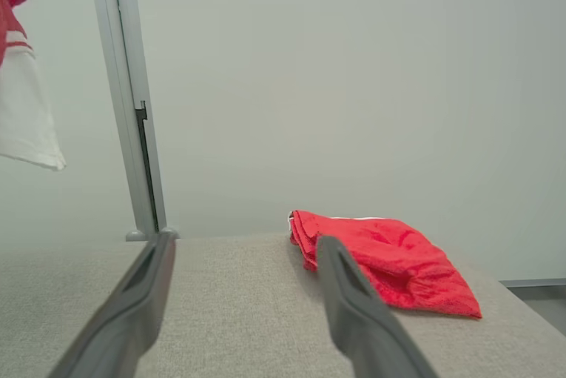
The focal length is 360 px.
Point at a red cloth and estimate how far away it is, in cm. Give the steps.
Location: (414, 277)
Edges: (291, 218), (474, 297)
Size in the image = √((474 - 291)² + (297 - 218)²) = 199 px
Real size ≈ 18.8 cm
Depth = focal length × real size / size in the image = 360 × 18.8 / 199 = 34.0 cm
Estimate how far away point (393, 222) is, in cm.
42.8
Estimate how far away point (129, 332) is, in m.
0.074
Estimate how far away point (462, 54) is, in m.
0.634
